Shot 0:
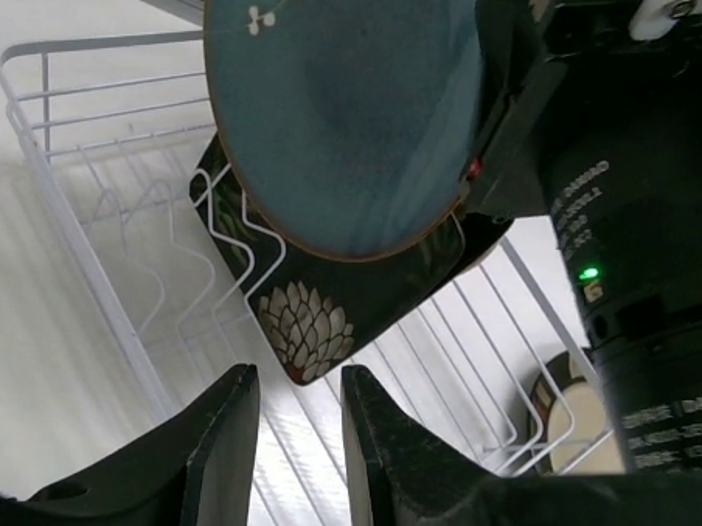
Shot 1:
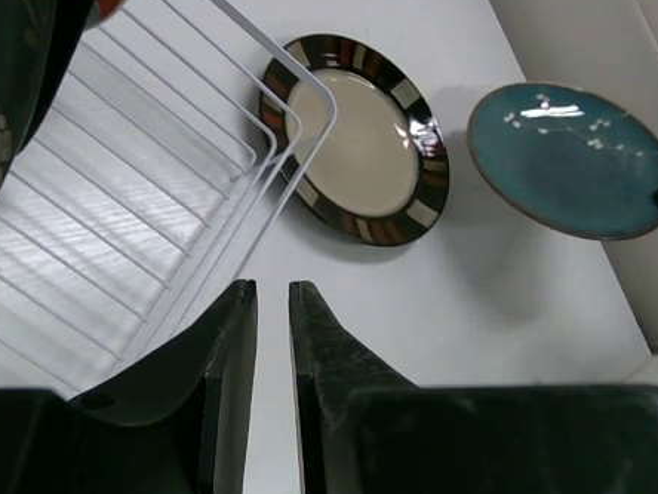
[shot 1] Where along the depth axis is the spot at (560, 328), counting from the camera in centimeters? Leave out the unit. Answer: 67.5
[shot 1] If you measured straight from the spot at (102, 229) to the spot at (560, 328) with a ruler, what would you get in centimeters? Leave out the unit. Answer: 51.3
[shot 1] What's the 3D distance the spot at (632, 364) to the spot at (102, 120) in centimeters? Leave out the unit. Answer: 66.7
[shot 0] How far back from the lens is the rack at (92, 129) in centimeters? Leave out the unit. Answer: 48.8
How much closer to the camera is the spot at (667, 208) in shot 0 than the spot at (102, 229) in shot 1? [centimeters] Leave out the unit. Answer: 26.9
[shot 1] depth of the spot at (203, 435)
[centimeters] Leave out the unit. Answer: 8.0
